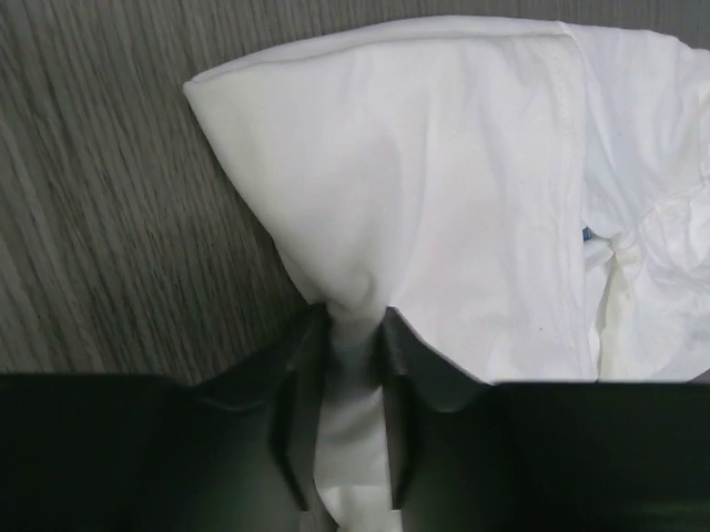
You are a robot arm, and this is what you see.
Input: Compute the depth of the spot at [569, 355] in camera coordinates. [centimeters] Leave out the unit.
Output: 21.3
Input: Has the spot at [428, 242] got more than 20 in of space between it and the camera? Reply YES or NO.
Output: NO
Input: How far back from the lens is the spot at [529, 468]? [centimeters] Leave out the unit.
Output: 3.7
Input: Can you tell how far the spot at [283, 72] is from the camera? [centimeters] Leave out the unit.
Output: 12.2
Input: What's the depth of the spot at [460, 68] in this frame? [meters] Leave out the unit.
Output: 0.156
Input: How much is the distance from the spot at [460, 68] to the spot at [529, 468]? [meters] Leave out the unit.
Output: 0.150
